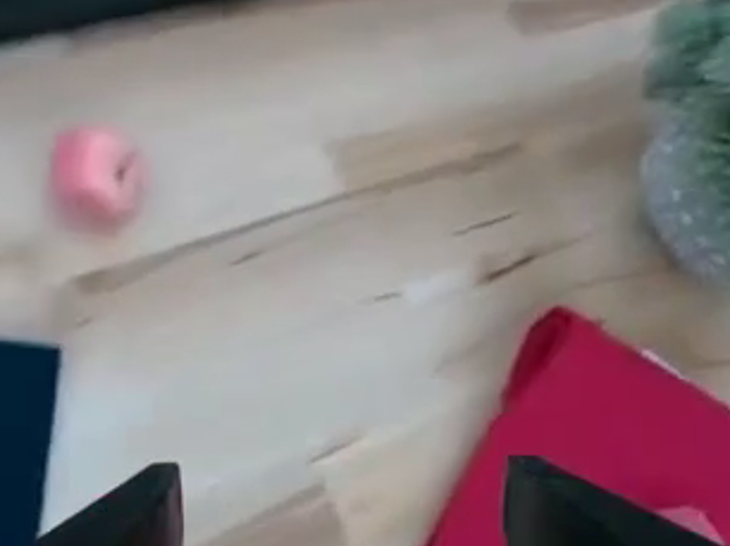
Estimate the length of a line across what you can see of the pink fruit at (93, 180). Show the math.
Actual size ≈ 3.1 cm
Edges: (51, 180), (141, 180)
Apparent size = 141 - 51 = 90 px
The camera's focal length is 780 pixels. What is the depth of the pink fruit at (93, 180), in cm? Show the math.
Depth = focal length × actual size / apparent size = 780 × 3.1 / 90 = 26.9 cm
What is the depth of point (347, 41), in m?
0.33
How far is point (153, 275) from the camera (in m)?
0.29
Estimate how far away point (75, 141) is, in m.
0.27
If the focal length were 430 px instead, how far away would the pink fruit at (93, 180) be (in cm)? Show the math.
Depth = focal length × actual size / apparent size = 430 × 3.1 / 90 = 14.8 cm
